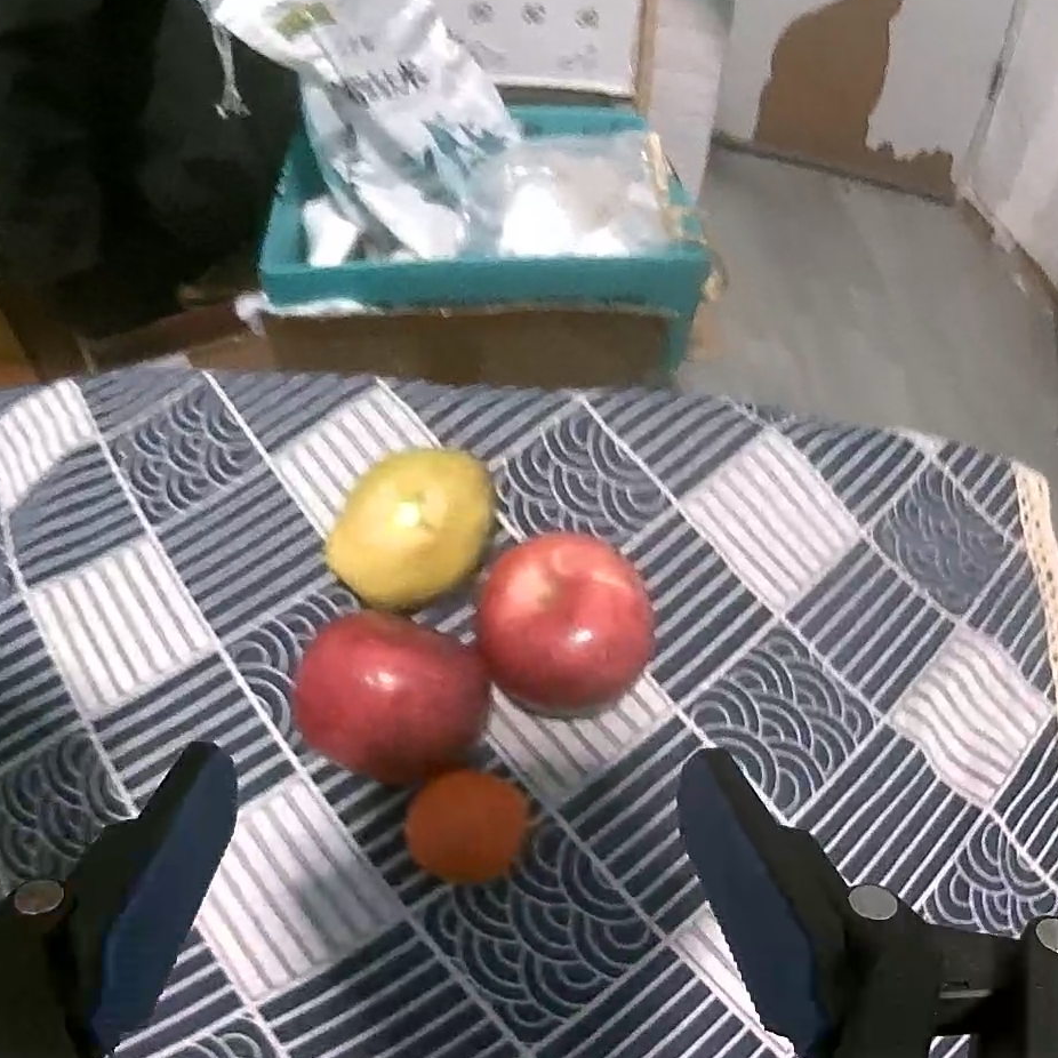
Working up from the photo's lower edge, would the small orange fruit at pixel [466, 824] be met sooner than the matte yellow pear at pixel [409, 539]?
Yes.
If a marble started at the patterned cloth at pixel [771, 543] and rolled straight toward the right edge of the photo, would it cross the photo's centre line?
No.
